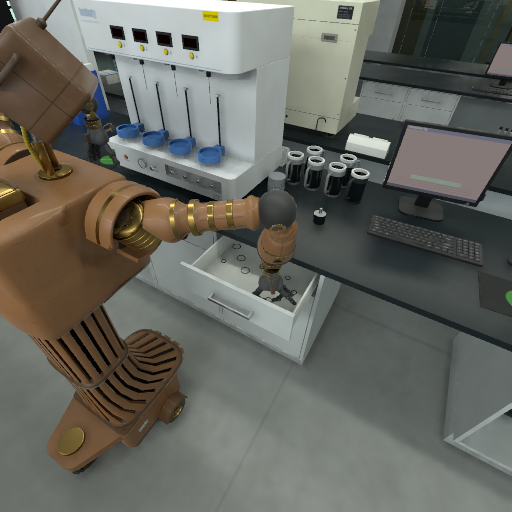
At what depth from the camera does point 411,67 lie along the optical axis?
13.035 feet

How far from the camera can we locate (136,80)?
1.424 m

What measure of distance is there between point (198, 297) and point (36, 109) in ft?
4.332

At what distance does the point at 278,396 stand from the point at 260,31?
5.381 ft

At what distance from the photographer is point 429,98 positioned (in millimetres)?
3237

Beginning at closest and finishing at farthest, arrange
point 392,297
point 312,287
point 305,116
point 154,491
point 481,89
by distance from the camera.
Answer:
1. point 392,297
2. point 312,287
3. point 154,491
4. point 305,116
5. point 481,89

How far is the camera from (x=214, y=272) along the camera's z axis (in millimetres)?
1339

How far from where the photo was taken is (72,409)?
1301 millimetres

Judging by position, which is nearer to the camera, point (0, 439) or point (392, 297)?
point (392, 297)

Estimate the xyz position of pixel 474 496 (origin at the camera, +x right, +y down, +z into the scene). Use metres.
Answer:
(0.960, 1.057, 1.317)

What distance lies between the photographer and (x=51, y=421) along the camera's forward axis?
1.487 metres

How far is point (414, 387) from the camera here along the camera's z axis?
5.463 ft

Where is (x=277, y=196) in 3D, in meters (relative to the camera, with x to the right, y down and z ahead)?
(0.048, -0.134, 0.673)

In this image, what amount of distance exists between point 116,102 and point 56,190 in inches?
100.13

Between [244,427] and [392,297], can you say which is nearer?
[392,297]

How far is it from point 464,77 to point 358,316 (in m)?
3.426

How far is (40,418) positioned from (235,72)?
5.960 feet

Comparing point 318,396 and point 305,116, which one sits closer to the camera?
point 318,396

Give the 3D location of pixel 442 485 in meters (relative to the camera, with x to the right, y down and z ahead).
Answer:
(0.836, 1.028, 1.343)

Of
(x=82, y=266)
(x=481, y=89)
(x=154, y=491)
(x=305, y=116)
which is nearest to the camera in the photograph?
(x=82, y=266)

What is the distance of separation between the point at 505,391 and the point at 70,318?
1.515 m

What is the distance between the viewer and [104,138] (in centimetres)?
120.9

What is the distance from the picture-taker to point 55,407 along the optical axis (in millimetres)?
1535
